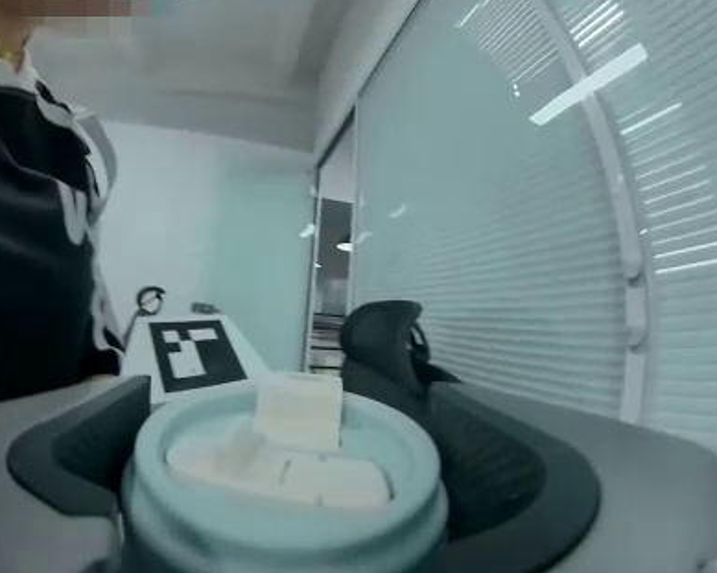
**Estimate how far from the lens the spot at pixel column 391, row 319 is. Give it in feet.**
2.0

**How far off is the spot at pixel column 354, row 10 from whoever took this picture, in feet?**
4.9

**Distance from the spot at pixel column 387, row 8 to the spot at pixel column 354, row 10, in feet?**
2.4

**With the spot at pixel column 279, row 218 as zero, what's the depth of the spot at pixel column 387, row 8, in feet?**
-3.5

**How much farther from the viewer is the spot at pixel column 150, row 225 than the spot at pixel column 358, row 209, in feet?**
1.1

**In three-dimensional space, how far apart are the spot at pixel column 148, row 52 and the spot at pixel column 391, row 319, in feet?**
10.2

